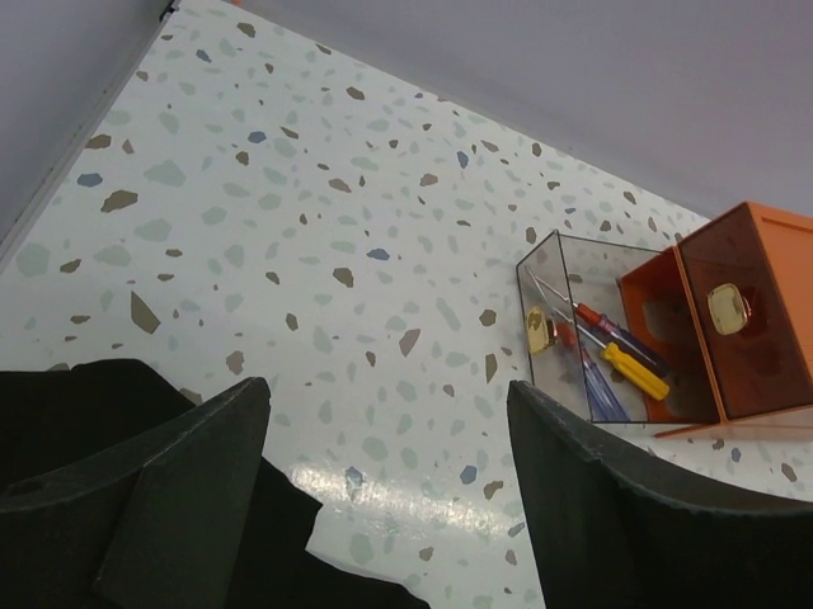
Operator: How far past the fingertips, in the pointing direction, is the orange box near (x=762, y=317)? Use inches.
Robot: Along where the gripper points, the separation between its tips and the orange box near (x=762, y=317) is 6.2 inches.
Operator: Is the orange box near (x=762, y=317) located on the left relative to the gripper in this image? (yes/no)
Robot: no
